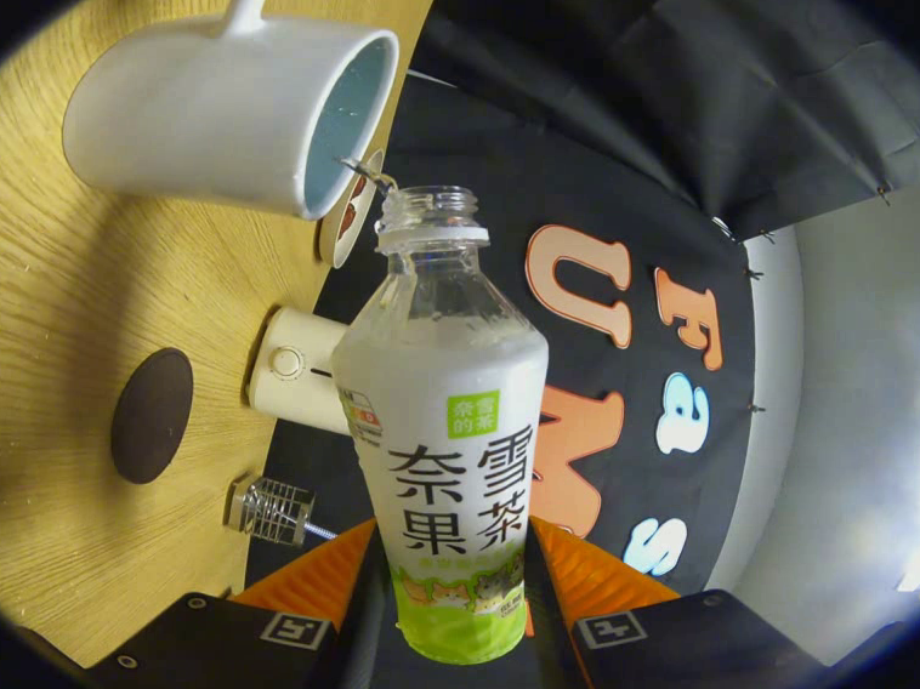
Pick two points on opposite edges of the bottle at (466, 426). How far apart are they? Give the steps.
Physical size ≈ 4.7 cm
Endpoints: (346, 416), (536, 432)
Size in the image = √((536 − 346)² + (432 − 416)²) = 191 px
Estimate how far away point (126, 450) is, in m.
0.15
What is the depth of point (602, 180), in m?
0.98
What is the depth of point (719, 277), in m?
1.15
